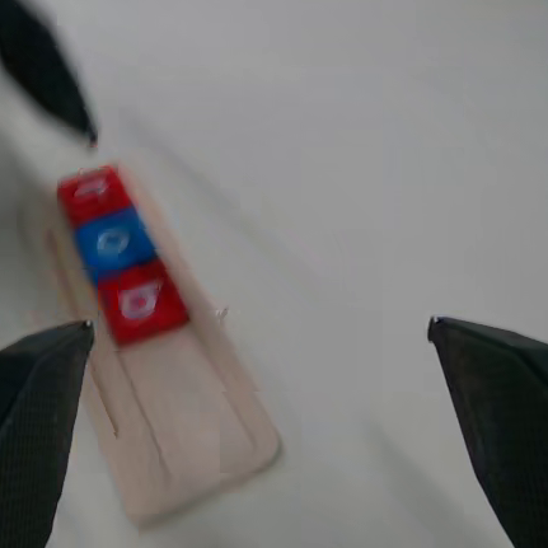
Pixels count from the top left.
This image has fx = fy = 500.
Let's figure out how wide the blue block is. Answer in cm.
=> Measured across, the blue block comes to 3.1cm.
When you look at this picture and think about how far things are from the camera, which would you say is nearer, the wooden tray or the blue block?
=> Of the blue block and the wooden tray, the one nearer the lens is the wooden tray.
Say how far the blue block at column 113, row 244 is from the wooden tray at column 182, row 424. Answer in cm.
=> The 3D distance between the blue block at column 113, row 244 and the wooden tray at column 182, row 424 comes to 8.7cm.
